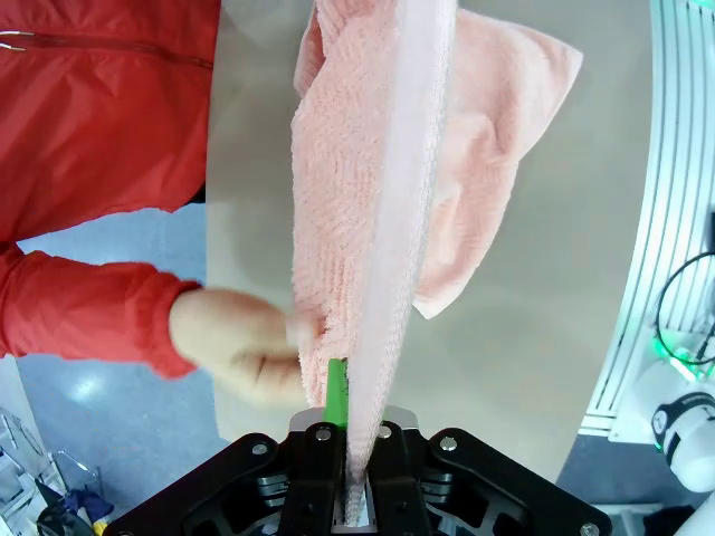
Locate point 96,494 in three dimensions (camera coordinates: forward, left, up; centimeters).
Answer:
(254.2, 218.0, -184.4)

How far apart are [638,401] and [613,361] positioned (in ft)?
0.313

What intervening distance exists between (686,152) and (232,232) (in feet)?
2.455

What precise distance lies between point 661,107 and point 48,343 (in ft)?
2.955

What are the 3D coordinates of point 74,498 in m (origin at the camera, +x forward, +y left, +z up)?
(2.182, 2.131, -1.693)

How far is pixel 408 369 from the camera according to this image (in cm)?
55.9

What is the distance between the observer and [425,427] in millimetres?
575

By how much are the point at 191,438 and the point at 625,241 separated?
2.202 metres

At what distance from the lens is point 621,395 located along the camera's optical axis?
62.0cm

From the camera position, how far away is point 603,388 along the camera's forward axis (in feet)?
2.061

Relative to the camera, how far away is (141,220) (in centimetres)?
169.0

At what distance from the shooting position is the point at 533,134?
0.435 m

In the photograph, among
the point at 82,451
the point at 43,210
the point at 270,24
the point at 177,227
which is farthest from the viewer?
the point at 82,451

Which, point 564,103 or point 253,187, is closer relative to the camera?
point 564,103

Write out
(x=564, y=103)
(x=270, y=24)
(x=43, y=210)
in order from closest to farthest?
(x=43, y=210), (x=564, y=103), (x=270, y=24)

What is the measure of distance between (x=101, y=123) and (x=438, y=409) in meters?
0.580

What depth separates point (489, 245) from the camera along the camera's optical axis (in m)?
0.474

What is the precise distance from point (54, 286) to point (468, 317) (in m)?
0.493

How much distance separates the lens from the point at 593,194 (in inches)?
17.12

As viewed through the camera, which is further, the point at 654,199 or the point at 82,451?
the point at 82,451

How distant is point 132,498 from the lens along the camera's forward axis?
2406mm

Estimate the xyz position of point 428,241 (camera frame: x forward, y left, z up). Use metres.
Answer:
(0.493, -0.089, 0.041)

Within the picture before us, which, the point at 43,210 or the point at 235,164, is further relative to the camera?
the point at 235,164
